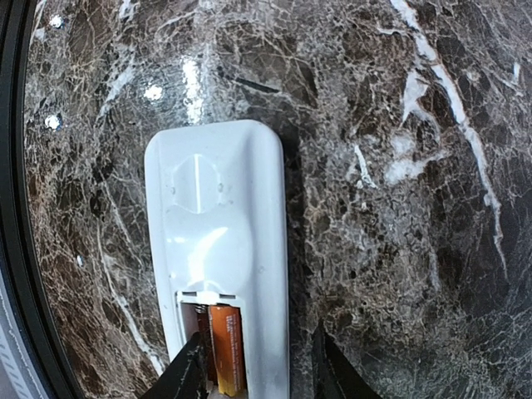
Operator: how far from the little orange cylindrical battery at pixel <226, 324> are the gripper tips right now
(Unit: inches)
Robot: 0.6 inches.
